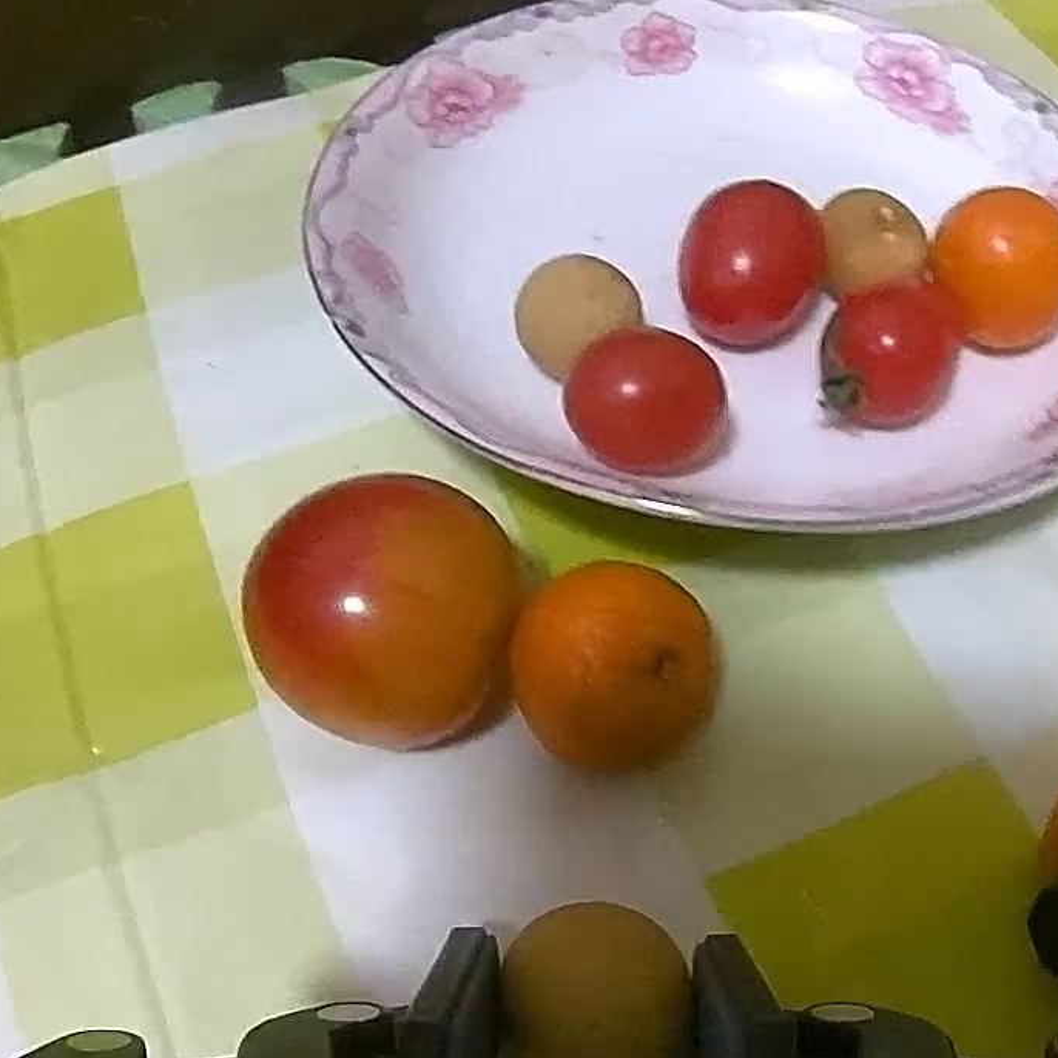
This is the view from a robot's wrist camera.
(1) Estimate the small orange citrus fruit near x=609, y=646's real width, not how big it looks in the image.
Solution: Approximately 3.3 centimeters
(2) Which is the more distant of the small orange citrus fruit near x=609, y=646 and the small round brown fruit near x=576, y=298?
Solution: The small round brown fruit
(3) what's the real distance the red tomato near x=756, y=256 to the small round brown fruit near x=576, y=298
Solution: Approximately 3.9 centimeters
